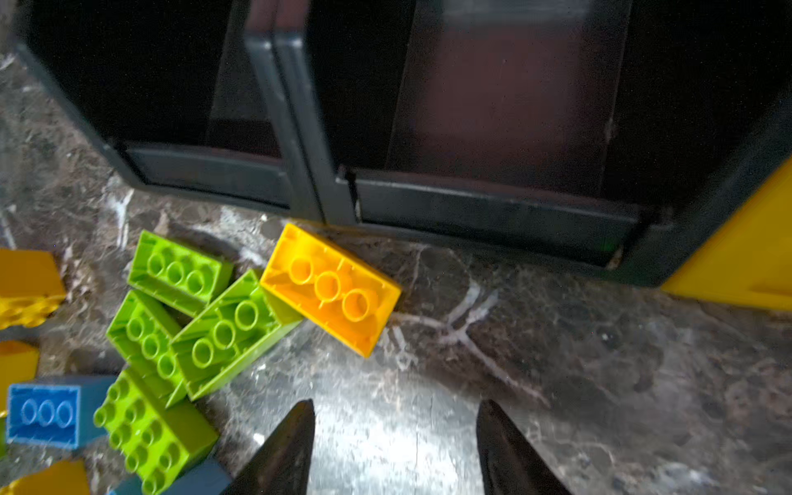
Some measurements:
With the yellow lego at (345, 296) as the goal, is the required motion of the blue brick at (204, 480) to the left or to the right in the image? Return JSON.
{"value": "right"}
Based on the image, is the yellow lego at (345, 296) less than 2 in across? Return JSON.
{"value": true}
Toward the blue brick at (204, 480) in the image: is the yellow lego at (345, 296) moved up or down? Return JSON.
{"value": "down"}
